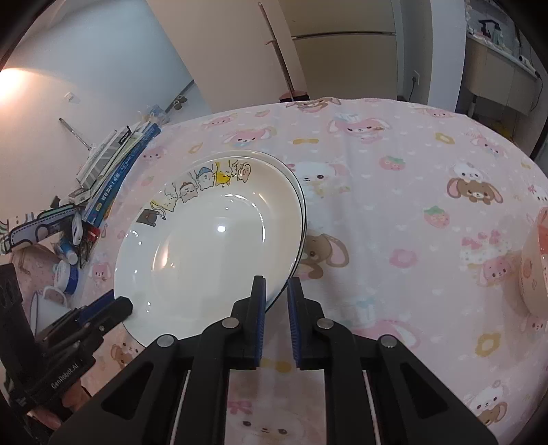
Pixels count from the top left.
In the actual world, the surface at (264,261) is how far from the surface at (252,54)? Measure in cm.
=> 156.7
In the actual world, the surface at (277,112) is how far from the surface at (116,125)? Measure in cm.
=> 253.8
In the actual world, the surface at (272,316) is how far from the surface at (218,241)? Measure in cm.
=> 9.1
Quick one: depth of the surface at (277,112)? Measure in cm.
=> 32.0
I wonder if the surface at (125,266) is further away from the camera than the surface at (252,54). Write 1 for yes and 0 for no.
=> 0
